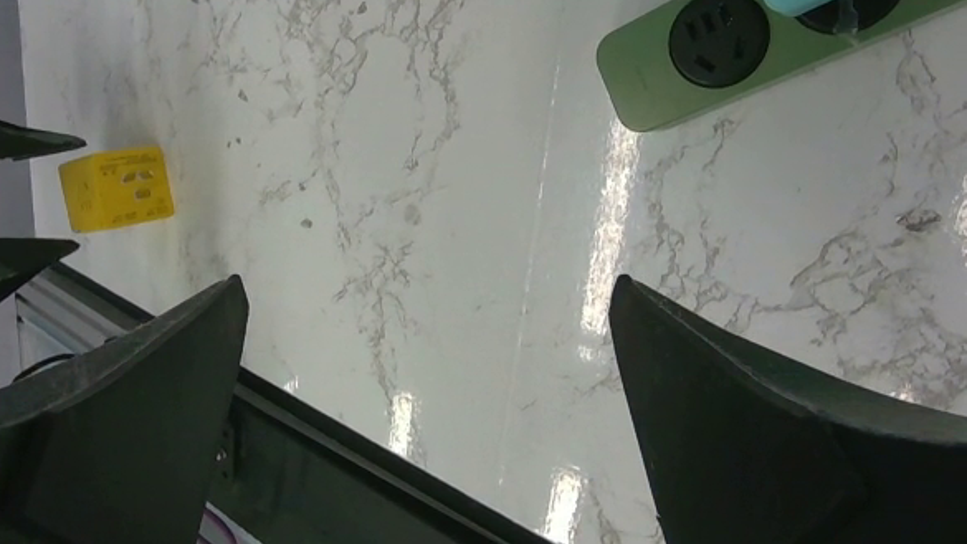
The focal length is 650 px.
Prompt: If you push the green power strip sideways from its left side, as seen from the camera, does it move toward the gripper or away from the gripper?
Response: away from the gripper

Prompt: To tap the green power strip on the edge farthest from the gripper, which edge should the gripper aim for, left or right as seen by the camera?
Response: right

